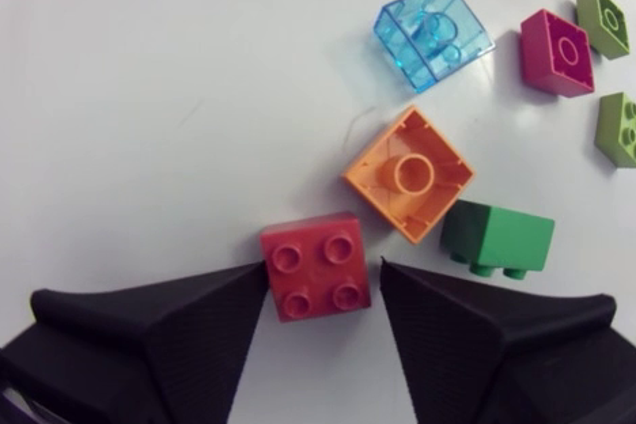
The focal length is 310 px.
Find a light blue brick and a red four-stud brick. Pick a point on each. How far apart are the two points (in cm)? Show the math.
Light blue brick: at (435, 33), depth ≈ 9.1 cm
Red four-stud brick: at (314, 268), depth ≈ 9.4 cm
Gap across the image ≈ 8.8 cm
Depth gap = 9.4 − 9.1 = 0.3 cm
Total distance = √(gap across the image² + depth gap²) = √(8.8² + 0.3²) = 8.8 cm
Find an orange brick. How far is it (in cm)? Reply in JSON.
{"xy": [407, 171], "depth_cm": 9.8}
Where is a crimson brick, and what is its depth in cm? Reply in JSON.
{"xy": [555, 49], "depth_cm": 9.5}
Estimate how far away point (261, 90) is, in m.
0.109
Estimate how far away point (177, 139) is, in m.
0.108
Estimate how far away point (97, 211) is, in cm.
10.8
